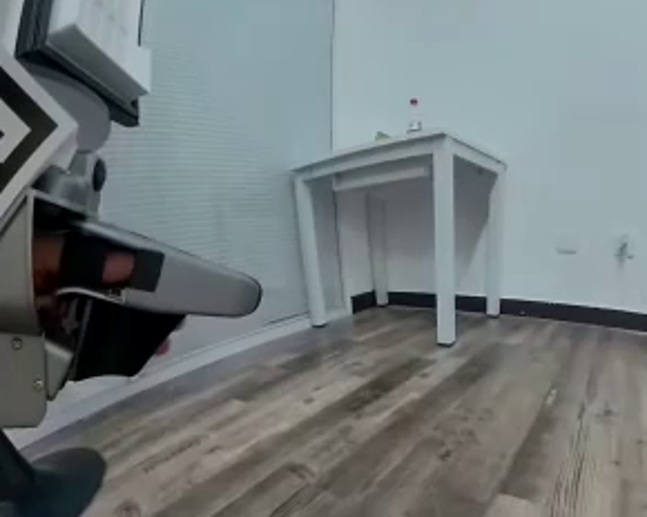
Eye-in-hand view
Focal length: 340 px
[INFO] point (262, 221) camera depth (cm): 163.1
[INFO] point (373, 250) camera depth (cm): 207.7
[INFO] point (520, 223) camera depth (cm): 144.8
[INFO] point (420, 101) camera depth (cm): 177.6
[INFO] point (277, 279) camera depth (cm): 167.5
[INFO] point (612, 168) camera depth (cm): 112.7
